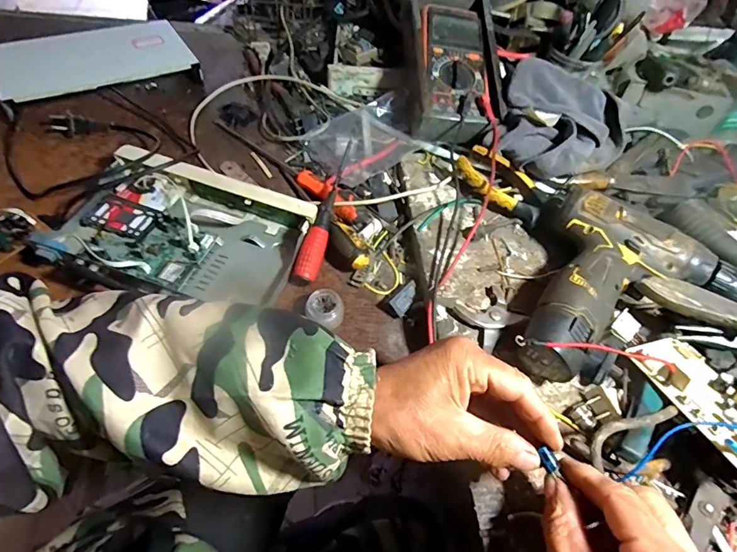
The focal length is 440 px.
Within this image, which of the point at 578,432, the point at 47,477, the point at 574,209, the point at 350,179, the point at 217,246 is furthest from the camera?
the point at 350,179

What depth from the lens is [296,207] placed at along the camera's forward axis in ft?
1.464

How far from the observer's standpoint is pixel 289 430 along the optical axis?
0.858ft

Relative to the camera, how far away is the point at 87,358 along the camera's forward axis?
0.270 metres

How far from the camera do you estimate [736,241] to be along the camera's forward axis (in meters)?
0.414

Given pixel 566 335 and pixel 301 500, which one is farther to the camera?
pixel 301 500

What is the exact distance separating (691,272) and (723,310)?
0.049m

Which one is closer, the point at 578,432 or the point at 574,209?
the point at 578,432

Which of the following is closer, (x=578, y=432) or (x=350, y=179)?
(x=578, y=432)

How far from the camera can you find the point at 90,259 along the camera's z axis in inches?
15.18

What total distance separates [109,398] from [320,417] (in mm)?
128

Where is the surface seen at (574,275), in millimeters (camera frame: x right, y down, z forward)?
(170, -1, 355)

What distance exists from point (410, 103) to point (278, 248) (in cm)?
25.2

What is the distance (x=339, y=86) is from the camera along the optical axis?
60.5 cm

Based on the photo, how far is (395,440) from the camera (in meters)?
0.271

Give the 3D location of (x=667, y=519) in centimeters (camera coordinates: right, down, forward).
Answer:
(16.1, 13.1, 23.2)

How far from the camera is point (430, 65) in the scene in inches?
20.91

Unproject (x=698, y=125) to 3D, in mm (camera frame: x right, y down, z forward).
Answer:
(418, -191, 544)

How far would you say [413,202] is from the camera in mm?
474

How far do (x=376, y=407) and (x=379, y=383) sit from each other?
0.050 ft

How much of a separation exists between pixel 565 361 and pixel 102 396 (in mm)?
310

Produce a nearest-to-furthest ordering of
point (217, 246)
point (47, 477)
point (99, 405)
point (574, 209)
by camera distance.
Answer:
point (99, 405)
point (47, 477)
point (574, 209)
point (217, 246)

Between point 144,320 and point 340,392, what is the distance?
0.138 m
